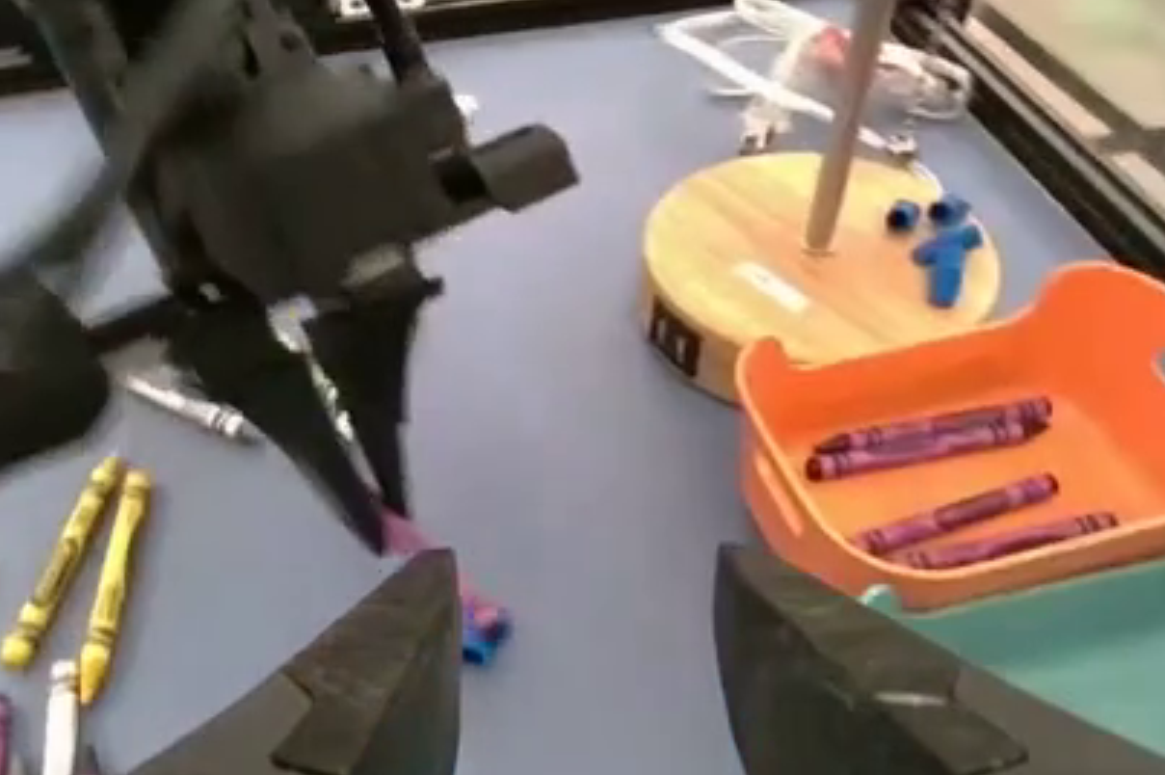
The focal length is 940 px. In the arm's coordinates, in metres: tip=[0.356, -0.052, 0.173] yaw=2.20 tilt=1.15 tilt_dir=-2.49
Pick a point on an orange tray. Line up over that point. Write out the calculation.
Orange tray: pixel (1033, 461)
Going straight down, the gripper lands: below the picture
Gap right in the picture ≈ 0.175 m
Gap up in the picture ≈ 0.171 m
Picture right, in the arm's axes = (cos(yaw), sin(yaw)) = (cos(2.20), sin(2.20)) = (-0.589, 0.808)
Picture up, in the arm's axes = (-sin(yaw), cos(yaw)) = (-0.808, -0.589)
Move = gap right · picture right + gap up · picture up = 0.175 · (-0.589, 0.808) + 0.171 · (-0.808, -0.589) = (-0.241, 0.041) m
Target = tip + move = (0.356, -0.052) + (-0.241, 0.041) = (0.115, -0.011) m
Length of the move = √((-0.241)² + 0.041²) = 0.244 m
Lined up before the move (within 0.02 m)? 0.244 ≥ 0.02, so no
